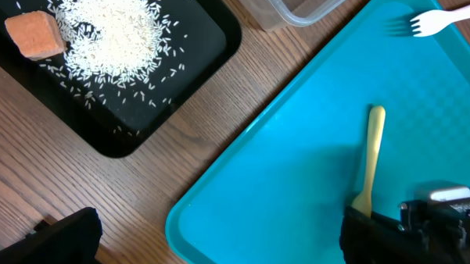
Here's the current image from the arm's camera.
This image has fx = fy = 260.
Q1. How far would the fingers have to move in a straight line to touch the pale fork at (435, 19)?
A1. 33.0 centimeters

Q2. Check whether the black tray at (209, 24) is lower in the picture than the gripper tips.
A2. no

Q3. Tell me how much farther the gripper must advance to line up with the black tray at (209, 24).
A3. 22.3 centimeters

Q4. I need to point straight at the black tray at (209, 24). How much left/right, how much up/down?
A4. 1.3 centimeters to the left / 5.6 centimeters up

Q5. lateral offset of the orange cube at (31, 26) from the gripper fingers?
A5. 17.5 centimeters to the left

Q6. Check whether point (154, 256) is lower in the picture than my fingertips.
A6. yes

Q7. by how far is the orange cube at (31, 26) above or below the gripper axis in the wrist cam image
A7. 5.7 centimeters up

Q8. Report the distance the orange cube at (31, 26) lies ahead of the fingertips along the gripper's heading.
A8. 18.1 centimeters

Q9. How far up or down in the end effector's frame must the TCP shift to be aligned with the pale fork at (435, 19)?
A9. 6.2 centimeters up

